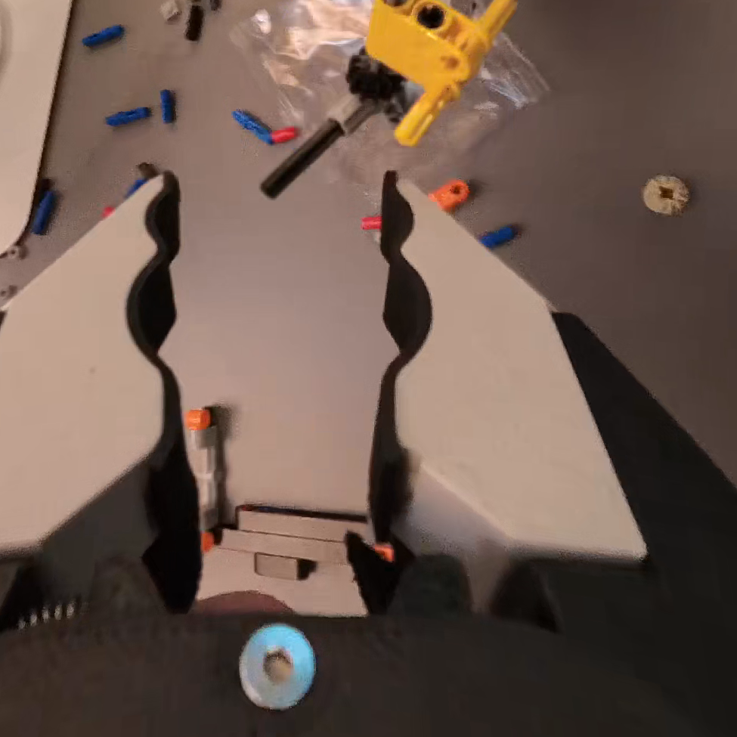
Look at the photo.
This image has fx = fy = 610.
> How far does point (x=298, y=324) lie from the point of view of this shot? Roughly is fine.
10 inches
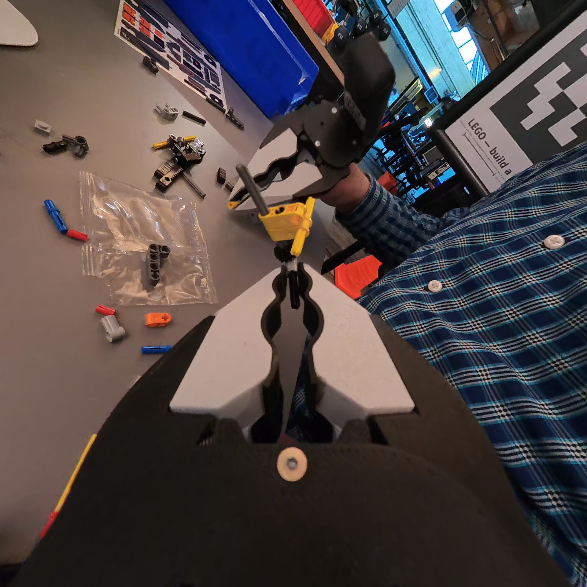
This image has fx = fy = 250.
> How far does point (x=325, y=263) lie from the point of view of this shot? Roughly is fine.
29 inches
